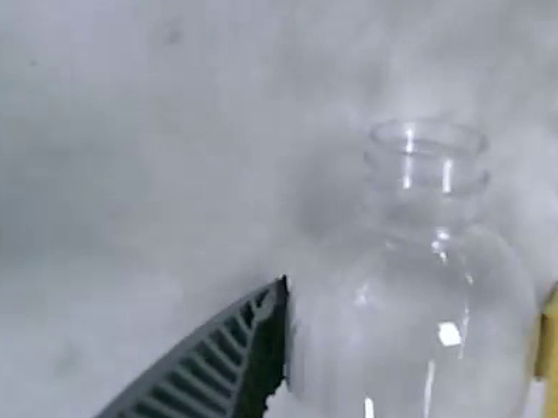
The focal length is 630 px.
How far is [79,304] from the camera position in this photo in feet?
0.455

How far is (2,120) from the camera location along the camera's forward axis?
0.406 feet

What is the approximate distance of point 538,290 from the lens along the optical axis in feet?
0.404

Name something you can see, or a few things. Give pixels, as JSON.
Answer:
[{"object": "clear bottle", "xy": [406, 351]}]

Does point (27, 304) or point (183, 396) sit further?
point (27, 304)

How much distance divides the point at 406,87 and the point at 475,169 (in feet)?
0.067

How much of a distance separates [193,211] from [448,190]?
0.050m

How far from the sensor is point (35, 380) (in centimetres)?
14.8

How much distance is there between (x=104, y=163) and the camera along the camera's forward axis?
125 millimetres

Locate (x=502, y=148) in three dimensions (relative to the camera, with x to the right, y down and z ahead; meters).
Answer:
(0.041, -0.011, 0.115)

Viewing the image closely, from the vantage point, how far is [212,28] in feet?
0.369

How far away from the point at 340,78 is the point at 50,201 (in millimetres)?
62

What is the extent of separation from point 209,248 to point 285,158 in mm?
25

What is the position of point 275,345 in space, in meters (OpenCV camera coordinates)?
(-0.001, 0.025, 0.119)

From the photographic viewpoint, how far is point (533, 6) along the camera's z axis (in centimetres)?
10.4

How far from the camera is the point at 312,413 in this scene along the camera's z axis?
13.8cm
